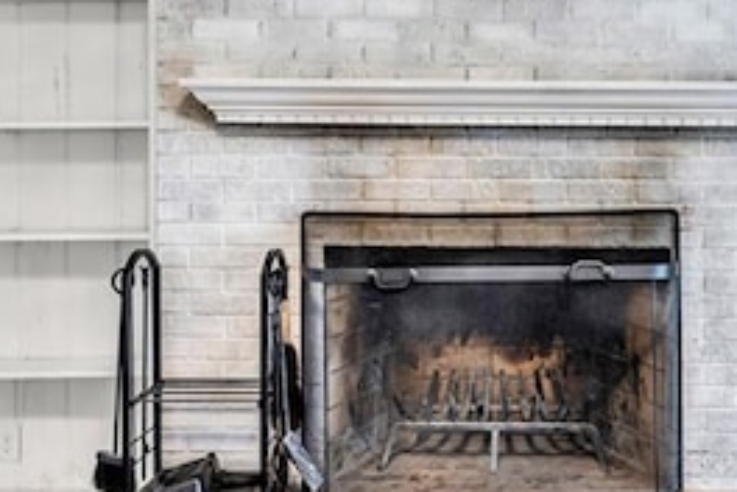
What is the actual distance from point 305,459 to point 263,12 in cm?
122

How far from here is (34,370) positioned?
3504mm

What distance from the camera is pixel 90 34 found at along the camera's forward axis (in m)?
3.63

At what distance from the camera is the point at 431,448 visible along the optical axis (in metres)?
3.22

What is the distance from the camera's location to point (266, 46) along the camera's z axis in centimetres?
312

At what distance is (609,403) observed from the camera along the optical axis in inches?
123

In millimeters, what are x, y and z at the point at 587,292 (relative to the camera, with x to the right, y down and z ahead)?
(607, 126, 3062)

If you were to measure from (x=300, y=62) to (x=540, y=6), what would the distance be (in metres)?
0.68

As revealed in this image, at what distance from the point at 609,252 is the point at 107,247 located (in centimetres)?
164

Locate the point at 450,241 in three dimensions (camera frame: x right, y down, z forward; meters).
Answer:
(0.23, -0.01, 3.08)

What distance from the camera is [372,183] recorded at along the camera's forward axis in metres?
3.13

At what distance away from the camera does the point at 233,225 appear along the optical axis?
3.17 m

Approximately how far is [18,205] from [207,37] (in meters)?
0.99

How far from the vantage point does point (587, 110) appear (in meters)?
2.96

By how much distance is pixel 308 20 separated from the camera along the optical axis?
3.10m

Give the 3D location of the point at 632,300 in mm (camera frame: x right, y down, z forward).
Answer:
(732, 150, 3063)

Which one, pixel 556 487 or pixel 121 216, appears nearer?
pixel 556 487

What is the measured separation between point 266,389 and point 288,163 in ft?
2.05

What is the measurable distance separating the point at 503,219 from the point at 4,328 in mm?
1701

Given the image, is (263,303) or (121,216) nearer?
(263,303)
